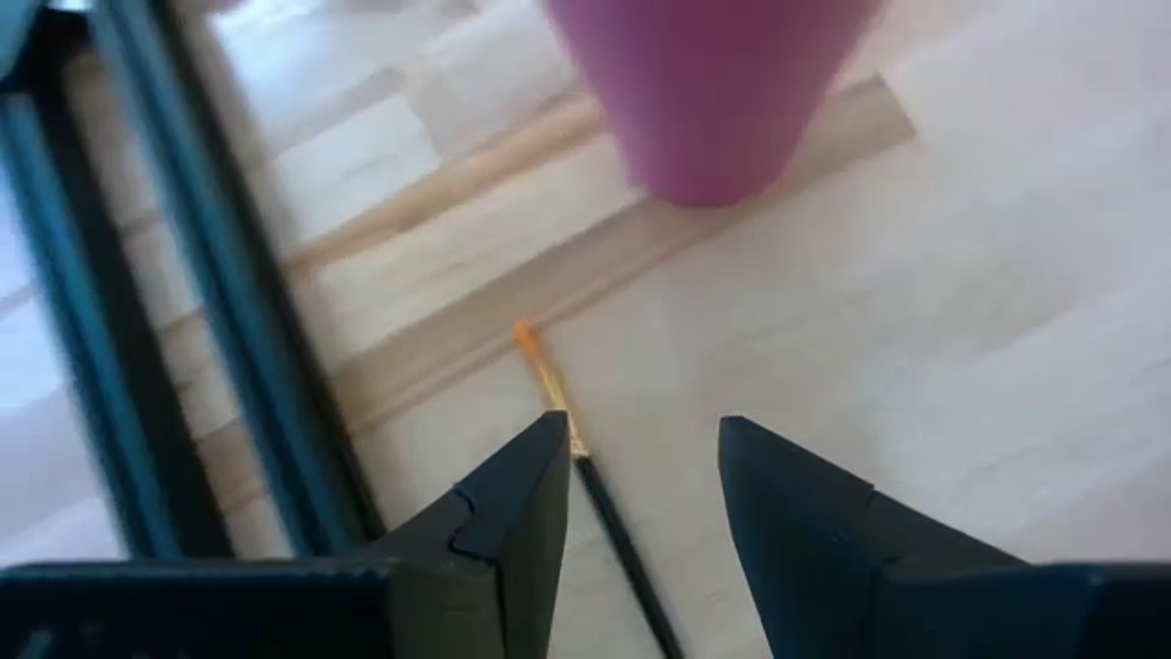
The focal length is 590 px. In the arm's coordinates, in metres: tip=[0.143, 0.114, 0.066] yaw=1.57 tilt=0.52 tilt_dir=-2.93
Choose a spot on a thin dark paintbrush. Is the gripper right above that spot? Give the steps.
Thin dark paintbrush: at (582, 464)
Going straight down, the gripper lands at: (653, 436)
Error right in the picture: about -0.022 m
Error up in the picture: about -0.008 m
Picture right, in the arm's axes = (cos(yaw), sin(yaw)) = (cos(1.57), sin(1.57)) = (0.001, 1.000)
Picture up, in the arm's axes = (-sin(yaw), cos(yaw)) = (-1.000, 0.001)
Move = error right * picture right + error up * picture up = -0.022 * (0.001, 1.000) + (-0.008) * (-1.000, 0.001) = (0.008, -0.022) m
Target = tip + move = (0.143, 0.114) + (0.008, -0.022) = (0.151, 0.092) m
Length of the move = sqrt(0.008^2 + (-0.022)^2) = 0.023 m
Lined up (within 0.02 m)? 0.023 >= 0.02, so no
